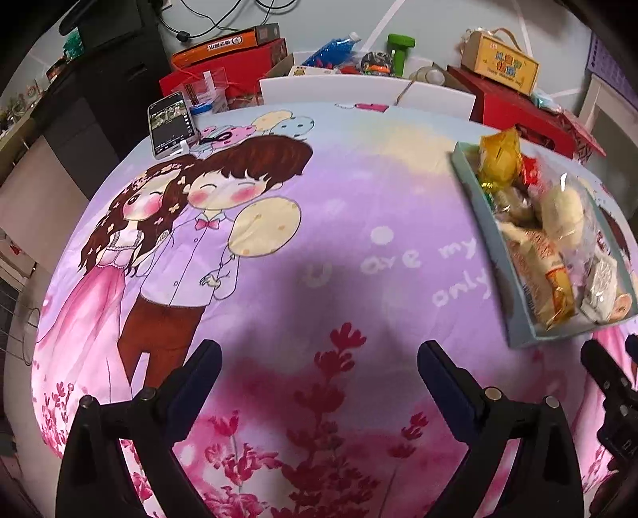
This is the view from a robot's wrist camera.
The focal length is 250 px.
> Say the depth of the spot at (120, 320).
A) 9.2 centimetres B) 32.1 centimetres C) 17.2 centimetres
C) 17.2 centimetres
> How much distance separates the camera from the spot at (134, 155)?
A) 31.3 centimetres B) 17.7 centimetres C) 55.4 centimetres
A) 31.3 centimetres
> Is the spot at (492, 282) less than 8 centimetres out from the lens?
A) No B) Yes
A) No
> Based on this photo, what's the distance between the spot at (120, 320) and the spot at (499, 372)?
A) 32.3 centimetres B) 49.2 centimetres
A) 32.3 centimetres
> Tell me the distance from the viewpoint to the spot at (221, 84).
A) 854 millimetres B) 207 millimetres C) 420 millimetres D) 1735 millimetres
C) 420 millimetres
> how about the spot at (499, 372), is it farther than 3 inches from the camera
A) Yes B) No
A) Yes
